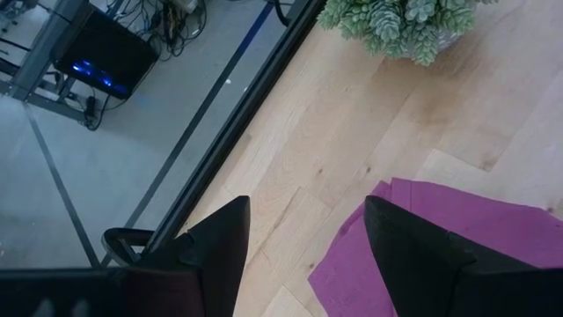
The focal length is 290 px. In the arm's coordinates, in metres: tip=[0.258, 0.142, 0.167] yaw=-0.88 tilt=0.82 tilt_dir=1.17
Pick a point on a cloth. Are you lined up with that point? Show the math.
Cloth: at (482, 220)
Where the gripper would land if it went straight down: (384, 243)
Gap right in the picture ~ 0.074 m
Gap up in the picture ~ 0.009 m
Picture right, in the arm's axes = (cos(yaw), sin(yaw)) = (cos(-0.88), sin(-0.88)) = (0.637, -0.771)
Picture up, in the arm's axes = (-sin(yaw), cos(yaw)) = (0.771, 0.637)
Move = gap right * picture right + gap up * picture up = 0.074 * (0.637, -0.771) + 0.009 * (0.771, 0.637) = (0.054, -0.051) m
Target = tip + move = (0.258, 0.142) + (0.054, -0.051) = (0.312, 0.091) m
Length of the move = sqrt(0.054**2 + (-0.051)**2) = 0.074 m
Lined up (within 0.02 m)? 0.074 >= 0.02, so no
